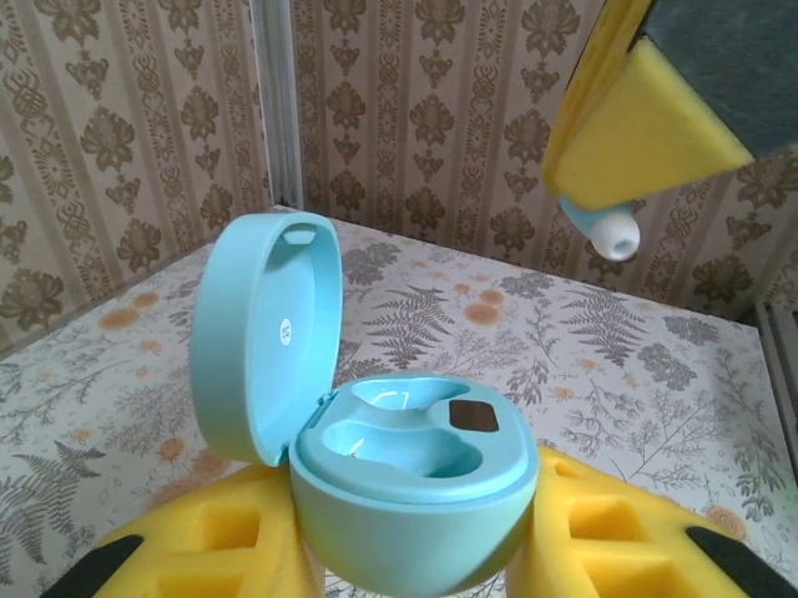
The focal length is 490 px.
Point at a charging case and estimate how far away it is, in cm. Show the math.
Position in the image: (405, 538)
Edge pixels: (205, 271), (502, 567)
Apparent span = √((502 − 205)² + (567 − 271)²) = 419 px
Real span ≈ 5.7 cm
Distance = focal length × real span ÷ apparent span = 490 × 5.7 ÷ 419 = 6.7 cm
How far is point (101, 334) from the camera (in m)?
0.513
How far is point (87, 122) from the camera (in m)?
0.528
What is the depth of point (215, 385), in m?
0.061
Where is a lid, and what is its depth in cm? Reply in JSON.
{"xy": [269, 293], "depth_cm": 8.6}
